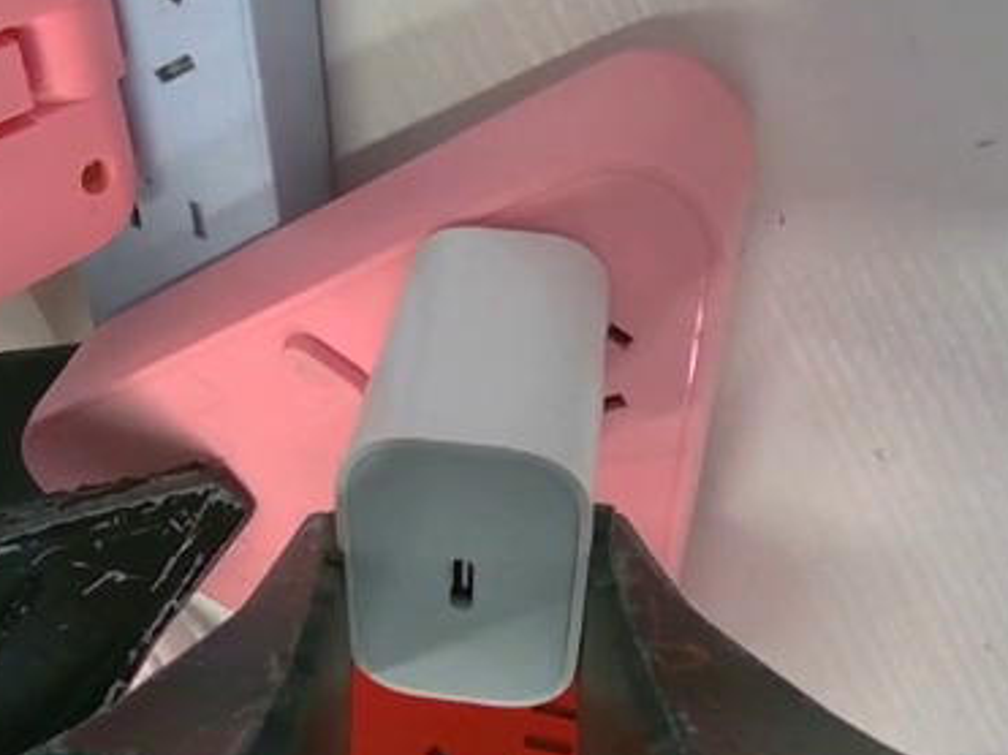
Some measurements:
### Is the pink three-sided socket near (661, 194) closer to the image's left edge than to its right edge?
no

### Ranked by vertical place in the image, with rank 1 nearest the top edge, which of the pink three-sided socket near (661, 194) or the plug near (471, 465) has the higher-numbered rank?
the plug

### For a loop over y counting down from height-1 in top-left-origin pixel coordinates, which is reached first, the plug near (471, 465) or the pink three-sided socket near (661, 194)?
the plug

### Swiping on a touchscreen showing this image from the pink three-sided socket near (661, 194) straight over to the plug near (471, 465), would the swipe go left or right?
left

